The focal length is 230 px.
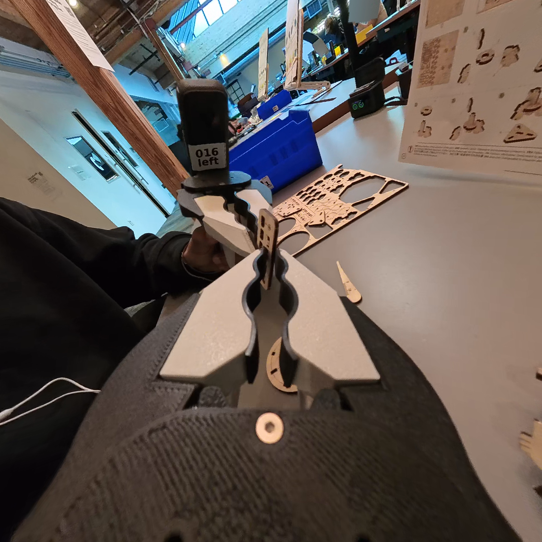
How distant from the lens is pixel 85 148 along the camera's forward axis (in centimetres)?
396.4

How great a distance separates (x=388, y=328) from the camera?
6.61 inches

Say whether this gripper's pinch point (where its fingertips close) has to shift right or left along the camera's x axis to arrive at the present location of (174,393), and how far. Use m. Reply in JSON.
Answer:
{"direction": "left", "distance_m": 0.025}

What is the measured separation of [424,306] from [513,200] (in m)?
0.127

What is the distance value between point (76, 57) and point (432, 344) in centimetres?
221.6

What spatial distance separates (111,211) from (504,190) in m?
4.673

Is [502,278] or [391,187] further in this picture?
[391,187]

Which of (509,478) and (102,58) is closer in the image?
(509,478)

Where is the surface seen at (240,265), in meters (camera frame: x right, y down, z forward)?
(-0.015, -0.003, 0.114)

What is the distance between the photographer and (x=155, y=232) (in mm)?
4545

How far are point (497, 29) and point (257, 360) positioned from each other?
0.303m

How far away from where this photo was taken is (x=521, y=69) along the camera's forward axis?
0.573 feet

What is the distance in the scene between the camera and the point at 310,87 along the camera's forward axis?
3.588ft

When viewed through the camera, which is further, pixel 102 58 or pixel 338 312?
pixel 102 58

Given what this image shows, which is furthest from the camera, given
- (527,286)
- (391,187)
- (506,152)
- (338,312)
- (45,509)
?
(391,187)

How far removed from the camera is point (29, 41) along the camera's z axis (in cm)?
354.0

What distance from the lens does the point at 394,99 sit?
1.774 ft

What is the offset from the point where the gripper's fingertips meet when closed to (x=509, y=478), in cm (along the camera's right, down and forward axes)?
(10.1, 10.2, -5.6)

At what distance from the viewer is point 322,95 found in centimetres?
104.5

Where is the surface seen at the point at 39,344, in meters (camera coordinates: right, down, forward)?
(-0.246, 0.078, 0.242)

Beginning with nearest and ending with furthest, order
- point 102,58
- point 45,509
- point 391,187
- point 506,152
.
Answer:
point 45,509
point 506,152
point 391,187
point 102,58

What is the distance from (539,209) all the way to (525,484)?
18.6 cm

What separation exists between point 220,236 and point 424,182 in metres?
0.249

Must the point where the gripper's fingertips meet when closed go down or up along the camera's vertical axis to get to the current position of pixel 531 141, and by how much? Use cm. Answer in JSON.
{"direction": "up", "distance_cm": 8.9}

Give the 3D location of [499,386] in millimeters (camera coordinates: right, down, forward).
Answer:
(118, 60, 117)

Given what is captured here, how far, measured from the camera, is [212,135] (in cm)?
23.1

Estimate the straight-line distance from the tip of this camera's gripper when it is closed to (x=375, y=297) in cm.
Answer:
10.3
